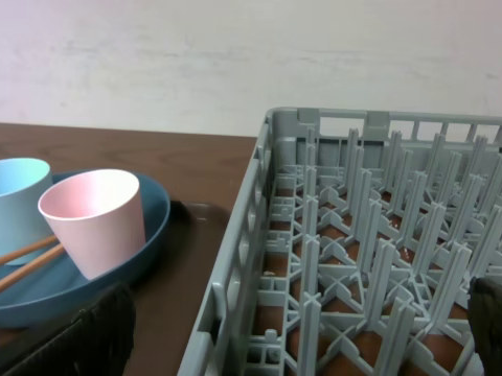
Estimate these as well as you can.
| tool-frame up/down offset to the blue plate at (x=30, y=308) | down 104 mm |
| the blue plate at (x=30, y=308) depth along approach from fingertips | 105 mm |
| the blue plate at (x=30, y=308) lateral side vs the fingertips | left |
